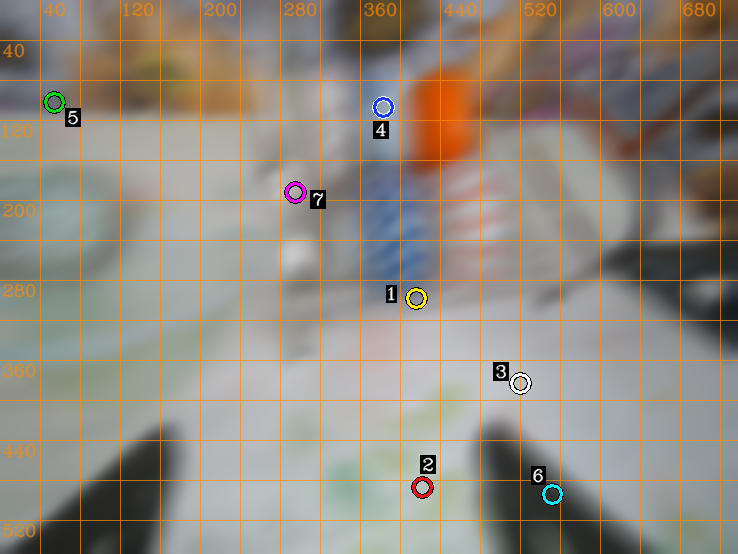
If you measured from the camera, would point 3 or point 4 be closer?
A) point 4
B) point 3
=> A
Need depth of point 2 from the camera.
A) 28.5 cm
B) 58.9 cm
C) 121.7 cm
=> A
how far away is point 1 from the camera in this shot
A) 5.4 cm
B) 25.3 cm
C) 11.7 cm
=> B
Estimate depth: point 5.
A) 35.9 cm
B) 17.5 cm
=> A
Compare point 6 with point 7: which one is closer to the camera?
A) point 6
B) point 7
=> A
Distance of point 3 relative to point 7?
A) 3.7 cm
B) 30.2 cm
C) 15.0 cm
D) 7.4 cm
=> B
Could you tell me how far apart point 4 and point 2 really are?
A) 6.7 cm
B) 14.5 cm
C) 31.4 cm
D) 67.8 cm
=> C
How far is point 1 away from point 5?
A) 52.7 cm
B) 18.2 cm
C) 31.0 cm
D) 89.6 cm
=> A
